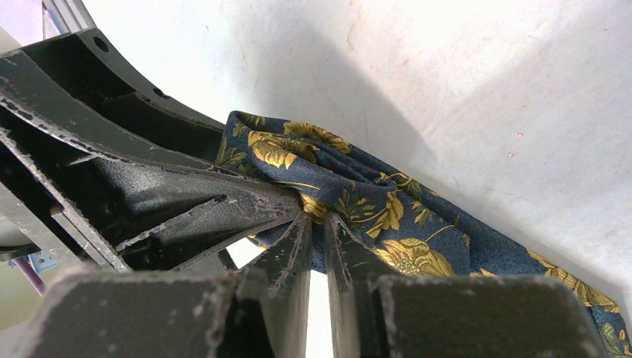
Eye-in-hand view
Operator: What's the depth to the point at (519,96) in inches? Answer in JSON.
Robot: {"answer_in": 4.6}
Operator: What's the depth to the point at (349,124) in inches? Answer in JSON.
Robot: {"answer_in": 6.6}
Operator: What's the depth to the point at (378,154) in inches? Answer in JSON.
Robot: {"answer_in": 6.3}
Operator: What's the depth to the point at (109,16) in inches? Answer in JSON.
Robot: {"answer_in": 12.5}
